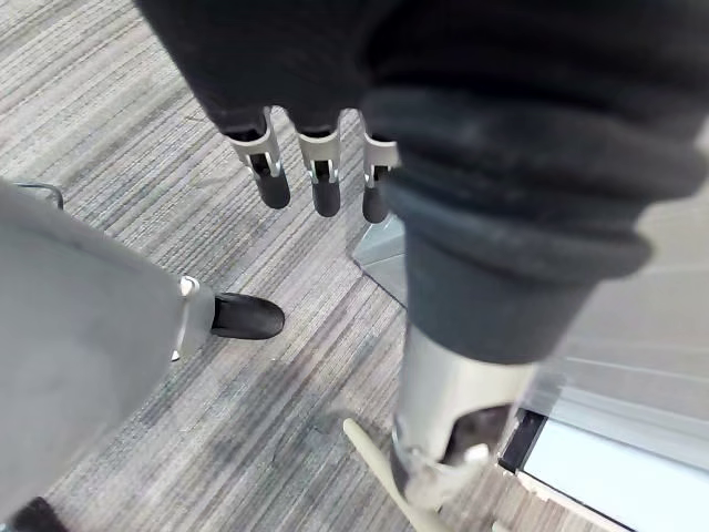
The distance between the camera and pixel (215,239) comes out to 52.6 centimetres.
Pixel (288,286) has a depth from the camera of 55.4 centimetres.
In this image, the depth of pixel (34,503) is roughly 42.6 centimetres.
Measured in 3D, the distance from pixel (34,503) to pixel (382,469) is 45.9 centimetres.
Seen from the camera, pixel (382,469) lies at a depth of 44.5 centimetres.
The camera is separated from pixel (678,21) by 3.6 centimetres.
The range from the camera to pixel (16,464) is 13.0 centimetres.
